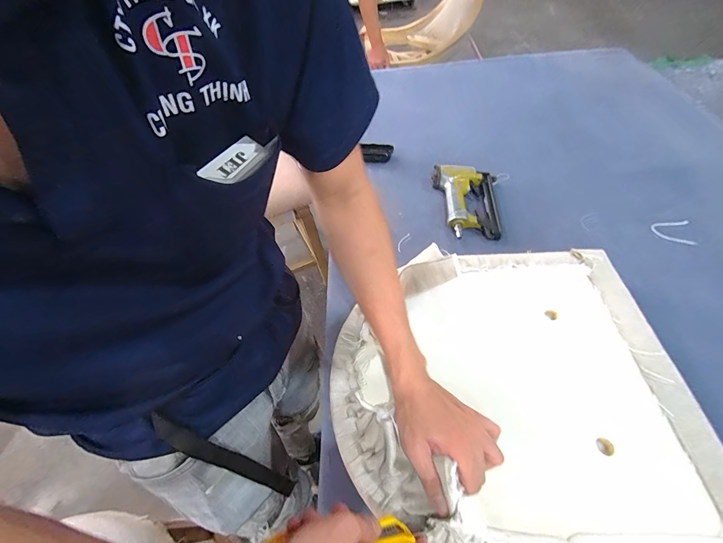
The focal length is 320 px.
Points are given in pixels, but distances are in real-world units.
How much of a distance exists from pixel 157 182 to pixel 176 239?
45 millimetres

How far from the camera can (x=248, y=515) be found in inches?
18.45

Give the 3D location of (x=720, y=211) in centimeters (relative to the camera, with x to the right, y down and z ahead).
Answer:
(73.2, -12.2, 65.1)

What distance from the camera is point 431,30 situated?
1713 mm

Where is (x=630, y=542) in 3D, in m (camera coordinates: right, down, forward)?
(0.260, 0.262, 0.309)

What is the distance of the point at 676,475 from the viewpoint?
340mm

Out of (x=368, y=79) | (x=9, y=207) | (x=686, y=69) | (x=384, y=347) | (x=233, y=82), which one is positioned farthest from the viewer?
(x=686, y=69)

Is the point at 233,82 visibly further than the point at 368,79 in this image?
No

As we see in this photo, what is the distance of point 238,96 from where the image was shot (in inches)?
8.17

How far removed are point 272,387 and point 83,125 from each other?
1.226ft

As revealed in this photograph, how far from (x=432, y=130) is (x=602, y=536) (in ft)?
2.936

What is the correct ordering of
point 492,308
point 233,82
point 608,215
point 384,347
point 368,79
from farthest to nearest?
point 608,215 → point 492,308 → point 384,347 → point 368,79 → point 233,82

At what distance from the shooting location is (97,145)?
15.9 cm

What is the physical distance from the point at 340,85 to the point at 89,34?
0.177 meters

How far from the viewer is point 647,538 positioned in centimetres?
31.0

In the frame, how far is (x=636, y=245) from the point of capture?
606mm

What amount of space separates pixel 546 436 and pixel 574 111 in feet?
2.796

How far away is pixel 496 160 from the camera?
768 millimetres

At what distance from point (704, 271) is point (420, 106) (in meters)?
0.776

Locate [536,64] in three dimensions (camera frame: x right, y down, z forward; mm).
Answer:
(594, -705, 1086)

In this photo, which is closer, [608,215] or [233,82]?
[233,82]

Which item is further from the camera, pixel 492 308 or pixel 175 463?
pixel 492 308

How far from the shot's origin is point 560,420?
1.268ft
